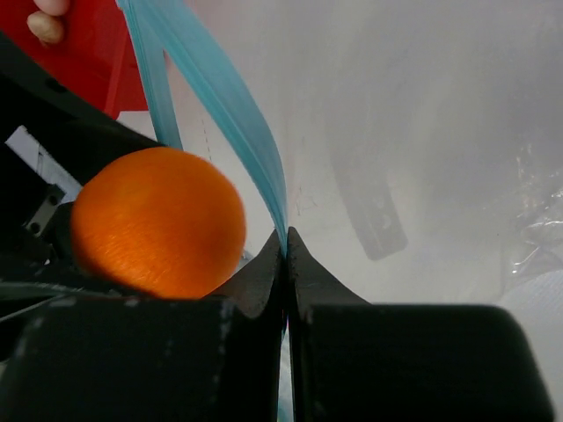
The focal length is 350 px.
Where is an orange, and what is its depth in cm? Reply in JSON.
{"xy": [159, 226], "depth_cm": 13.7}
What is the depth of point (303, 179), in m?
0.392
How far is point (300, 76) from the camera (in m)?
0.370
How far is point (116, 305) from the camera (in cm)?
3.5
